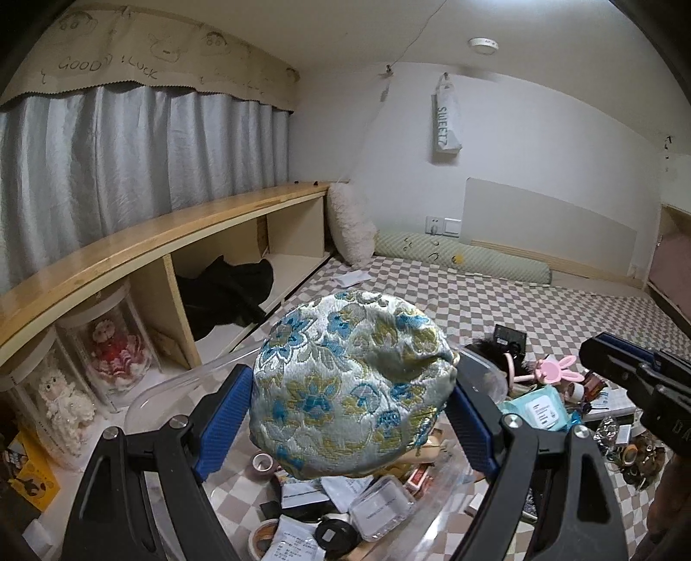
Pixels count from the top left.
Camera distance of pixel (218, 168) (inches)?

I'd estimate 30.0 in.

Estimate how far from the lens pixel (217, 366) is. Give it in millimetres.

248 mm from the camera.

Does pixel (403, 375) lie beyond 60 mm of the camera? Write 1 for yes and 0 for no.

1

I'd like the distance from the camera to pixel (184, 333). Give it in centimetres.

Its depth is about 41.0 cm.

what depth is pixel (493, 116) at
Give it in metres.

Approximately 0.844 m.

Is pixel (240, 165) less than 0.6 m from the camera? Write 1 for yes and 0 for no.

0

